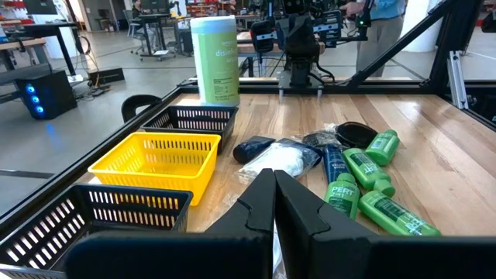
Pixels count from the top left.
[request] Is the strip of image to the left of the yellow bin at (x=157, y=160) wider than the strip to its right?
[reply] no
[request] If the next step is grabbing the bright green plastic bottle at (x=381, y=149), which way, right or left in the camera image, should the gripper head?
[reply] right
